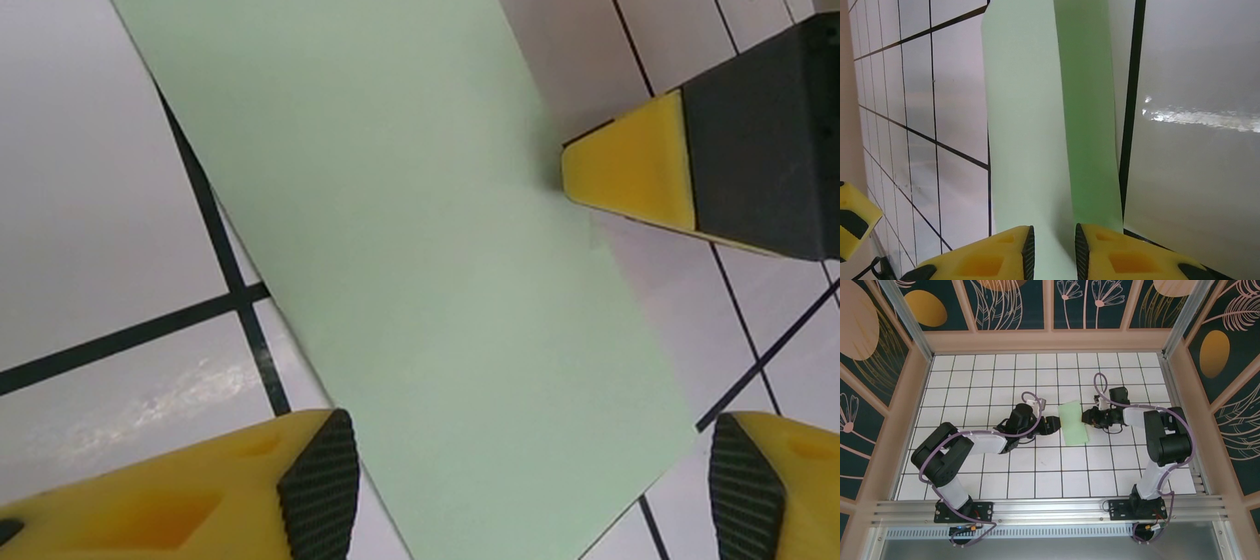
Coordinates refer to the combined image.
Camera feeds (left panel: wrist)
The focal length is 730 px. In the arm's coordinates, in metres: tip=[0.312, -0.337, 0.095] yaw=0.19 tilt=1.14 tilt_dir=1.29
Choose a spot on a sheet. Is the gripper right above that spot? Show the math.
Sheet: pixel (380, 192)
Spot straight below the gripper: (236, 483)
Offset right in the image: about 0.025 m
Offset up in the image: about 0.075 m
Image right, in the arm's axes = (cos(yaw), sin(yaw)) = (cos(0.19), sin(0.19)) = (0.982, 0.189)
Image up, in the arm's axes = (-sin(yaw), cos(yaw)) = (-0.189, 0.982)
Move = offset right * image right + offset up * image up = 0.025 * (0.982, 0.189) + 0.075 * (-0.189, 0.982) = (0.010, 0.078) m
Target = tip + move = (0.312, -0.337) + (0.010, 0.078) = (0.322, -0.259) m
Distance to move = sqrt(0.010^2 + 0.078^2) = 0.079 m
Lined up (within 0.02 m)? 0.079 >= 0.02, so no
